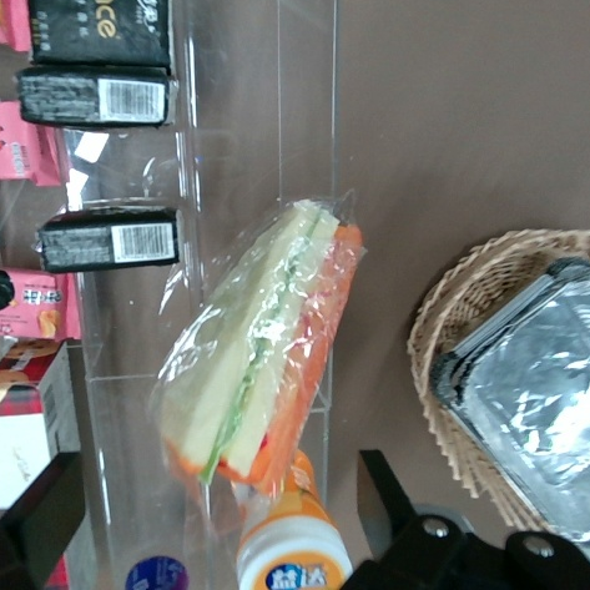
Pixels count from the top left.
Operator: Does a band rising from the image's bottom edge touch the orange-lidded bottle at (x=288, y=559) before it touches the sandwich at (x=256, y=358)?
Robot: Yes.
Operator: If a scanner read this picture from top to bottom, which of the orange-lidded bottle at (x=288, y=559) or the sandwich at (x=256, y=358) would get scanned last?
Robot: The orange-lidded bottle.
